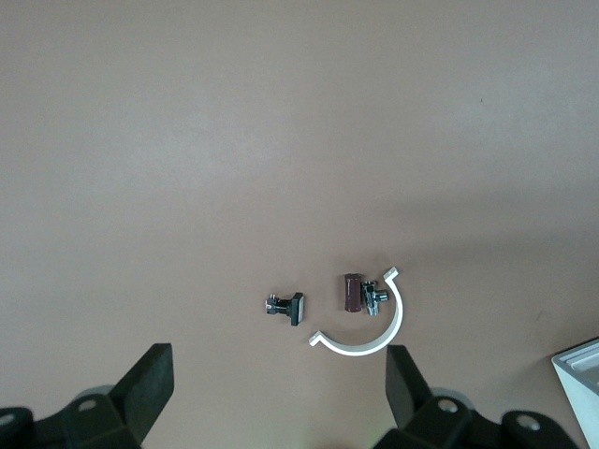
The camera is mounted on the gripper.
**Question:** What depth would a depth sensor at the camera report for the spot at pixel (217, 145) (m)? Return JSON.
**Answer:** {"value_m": 0.609}

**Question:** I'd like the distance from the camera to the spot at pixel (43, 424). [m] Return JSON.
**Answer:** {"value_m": 0.105}

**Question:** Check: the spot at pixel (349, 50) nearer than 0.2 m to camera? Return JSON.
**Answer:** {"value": false}

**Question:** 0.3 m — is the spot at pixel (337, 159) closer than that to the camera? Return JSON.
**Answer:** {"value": false}

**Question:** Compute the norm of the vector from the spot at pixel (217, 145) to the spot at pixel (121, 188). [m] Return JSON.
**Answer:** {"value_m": 0.188}

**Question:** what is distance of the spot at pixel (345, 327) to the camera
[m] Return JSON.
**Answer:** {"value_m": 0.649}

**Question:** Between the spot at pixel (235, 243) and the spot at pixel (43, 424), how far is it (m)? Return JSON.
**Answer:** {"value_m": 0.533}

